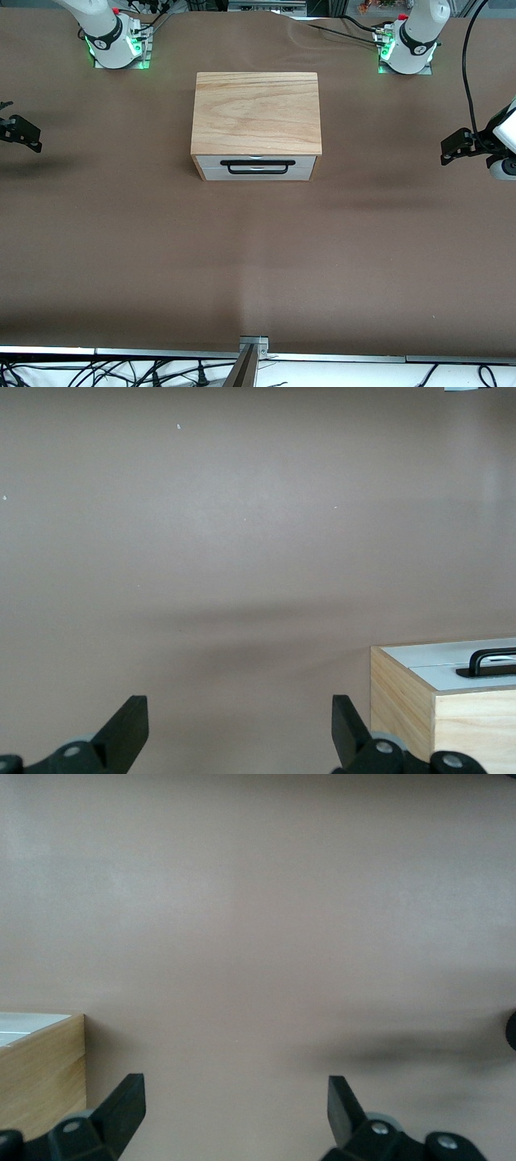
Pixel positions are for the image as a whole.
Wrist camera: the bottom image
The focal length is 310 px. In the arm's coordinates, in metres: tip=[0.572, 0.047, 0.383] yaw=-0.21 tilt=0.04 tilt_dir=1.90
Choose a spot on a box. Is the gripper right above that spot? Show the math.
Box: pixel (44, 1068)
Where the gripper would land: (256, 985)
Error right in the image ≈ -0.309 m
Error up in the image ≈ -0.106 m
Image right, in the arm's axes = (cos(yaw), sin(yaw)) = (cos(-0.21), sin(-0.21)) = (0.978, -0.208)
Image up, in the arm's axes = (-sin(yaw), cos(yaw)) = (0.208, 0.978)
Move = error right × image right + error up × image up = -0.309 × (0.978, -0.208) + (-0.106) × (0.208, 0.978) = (-0.324, -0.039) m
New position = tip + move = (0.572, 0.047) + (-0.324, -0.039) = (0.248, 0.008) m
Length of the move = √((-0.324)² + (-0.039)²) = 0.326 m
Lined up (within 0.02 m)? 0.326 ≥ 0.02, so no
